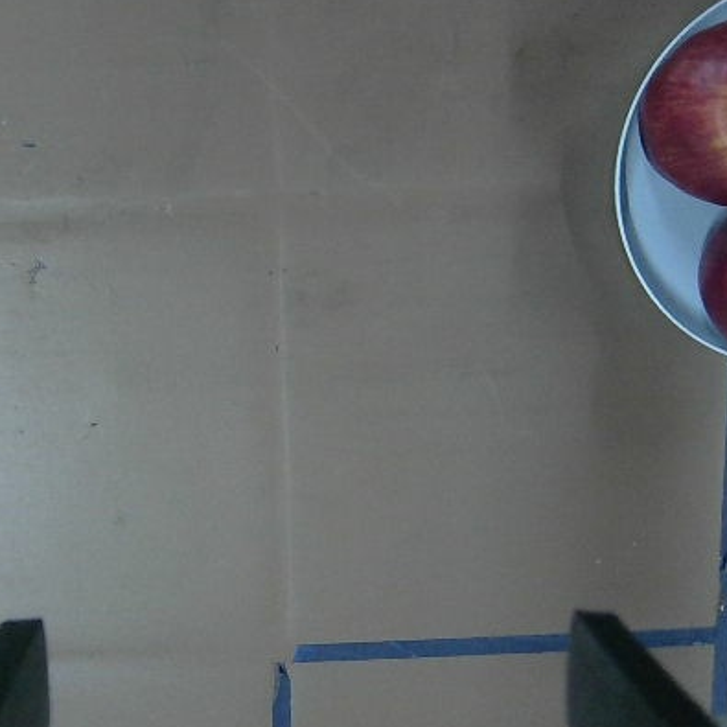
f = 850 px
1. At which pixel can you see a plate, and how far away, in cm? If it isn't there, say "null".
[652, 256], 41.2 centimeters
